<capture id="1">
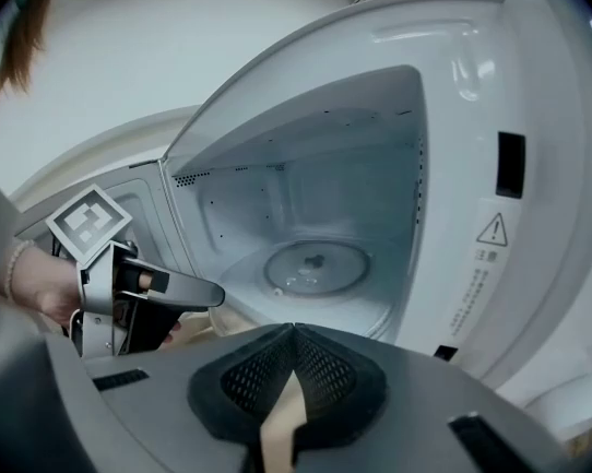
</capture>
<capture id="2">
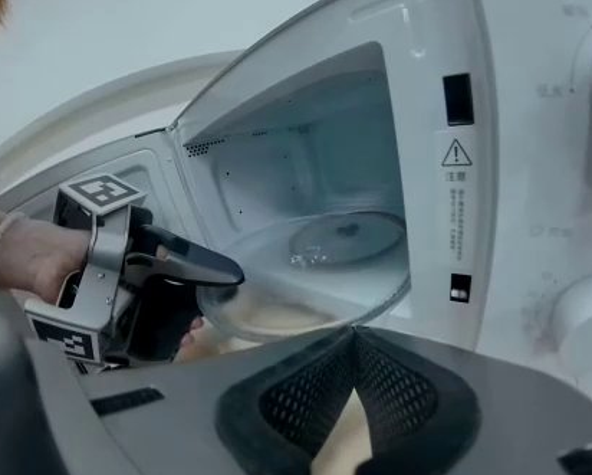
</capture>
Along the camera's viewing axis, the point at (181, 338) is 19.4 centimetres out.
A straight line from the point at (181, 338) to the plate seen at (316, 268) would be 15.3 centimetres long.
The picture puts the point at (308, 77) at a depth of 12.3 centimetres.
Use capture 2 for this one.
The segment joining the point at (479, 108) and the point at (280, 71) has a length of 12.2 centimetres.
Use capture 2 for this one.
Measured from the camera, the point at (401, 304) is 16.3 centimetres away.
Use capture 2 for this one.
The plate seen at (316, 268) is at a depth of 24.7 centimetres.
